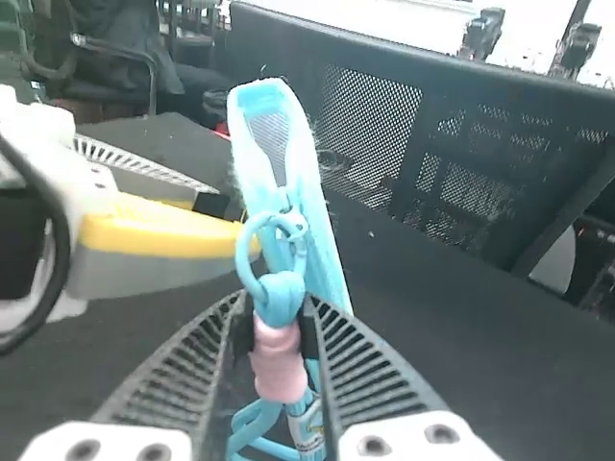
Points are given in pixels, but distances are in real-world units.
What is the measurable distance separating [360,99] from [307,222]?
0.378 m

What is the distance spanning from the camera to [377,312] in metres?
0.377

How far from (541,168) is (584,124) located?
0.190ft

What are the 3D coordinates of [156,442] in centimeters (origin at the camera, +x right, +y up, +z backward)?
(-2.4, -3.6, -7.2)

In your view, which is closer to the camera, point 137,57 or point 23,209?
point 23,209

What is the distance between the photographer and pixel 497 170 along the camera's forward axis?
46.5 centimetres

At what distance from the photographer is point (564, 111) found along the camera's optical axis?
39.6cm

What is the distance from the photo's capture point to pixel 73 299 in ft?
0.368

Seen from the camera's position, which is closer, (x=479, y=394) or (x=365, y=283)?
(x=479, y=394)

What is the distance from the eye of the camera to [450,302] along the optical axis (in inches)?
15.92

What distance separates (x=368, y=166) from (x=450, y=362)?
0.907 feet

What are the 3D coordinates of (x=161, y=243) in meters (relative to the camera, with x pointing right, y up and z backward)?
(-0.039, -0.005, -0.120)

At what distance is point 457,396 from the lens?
314mm

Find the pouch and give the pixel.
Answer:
[283,182]

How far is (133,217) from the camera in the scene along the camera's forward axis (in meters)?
0.116

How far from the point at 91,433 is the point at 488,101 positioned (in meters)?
0.435

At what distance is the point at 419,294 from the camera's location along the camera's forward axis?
0.408 metres

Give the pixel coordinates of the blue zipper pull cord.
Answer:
[269, 279]

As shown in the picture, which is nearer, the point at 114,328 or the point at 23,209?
the point at 23,209
